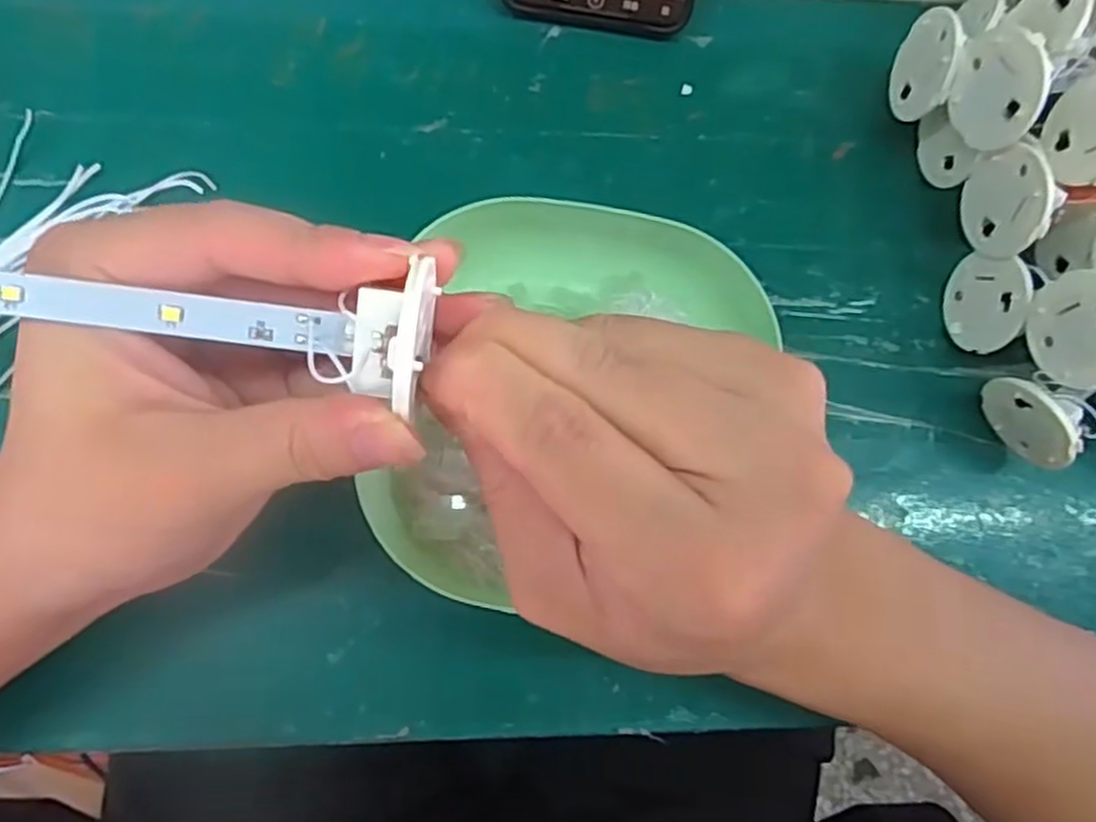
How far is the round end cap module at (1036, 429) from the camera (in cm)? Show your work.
Opposite edges: (981, 388), (1093, 435)
Real size ≈ 4.5 cm
Size in pixels = √((1093 - 981)² + (435 - 388)²) = 121 px
Focal length ≈ 770 px
Distance = focal length × real size / size in pixels = 770 × 4.5 / 121 = 28.6 cm
